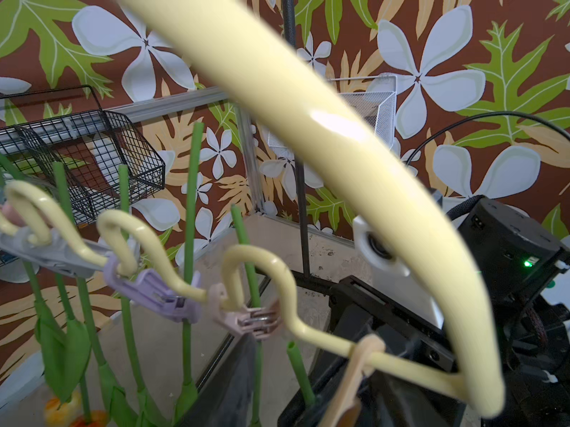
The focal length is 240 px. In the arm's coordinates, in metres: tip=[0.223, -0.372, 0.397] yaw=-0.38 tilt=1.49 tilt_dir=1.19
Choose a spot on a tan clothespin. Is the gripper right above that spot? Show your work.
Tan clothespin: at (370, 346)
Where the gripper would land: (316, 407)
Error right in the picture ≈ 0.021 m
Error up in the picture ≈ -0.004 m
Picture right, in the arm's axes = (cos(yaw), sin(yaw)) = (cos(-0.38), sin(-0.38)) = (0.929, -0.371)
Picture up, in the arm's axes = (-sin(yaw), cos(yaw)) = (0.371, 0.929)
Move = error right × picture right + error up × picture up = 0.021 × (0.929, -0.371) + (-0.004) × (0.371, 0.929) = (0.018, -0.012) m
New position = tip + move = (0.223, -0.372) + (0.018, -0.012) = (0.241, -0.384) m
Length of the move = √(0.018² + (-0.012)²) = 0.022 m
Lined up (within 0.02 m)? 0.022 ≥ 0.02, so no
